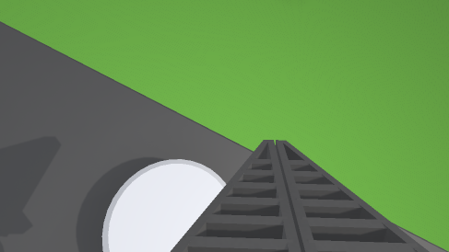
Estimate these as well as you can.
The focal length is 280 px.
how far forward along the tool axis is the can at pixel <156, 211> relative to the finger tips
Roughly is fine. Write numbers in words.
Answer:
five centimetres
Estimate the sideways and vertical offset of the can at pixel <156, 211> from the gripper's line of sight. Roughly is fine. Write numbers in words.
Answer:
left by six centimetres; down by nine centimetres
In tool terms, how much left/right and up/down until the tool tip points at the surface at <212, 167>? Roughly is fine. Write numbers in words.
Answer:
left by four centimetres; down by ten centimetres
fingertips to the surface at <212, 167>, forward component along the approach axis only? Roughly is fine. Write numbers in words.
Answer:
eleven centimetres
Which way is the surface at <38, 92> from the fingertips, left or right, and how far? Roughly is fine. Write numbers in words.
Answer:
left by eighteen centimetres
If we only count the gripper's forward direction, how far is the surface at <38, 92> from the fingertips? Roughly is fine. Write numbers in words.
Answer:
thirteen centimetres
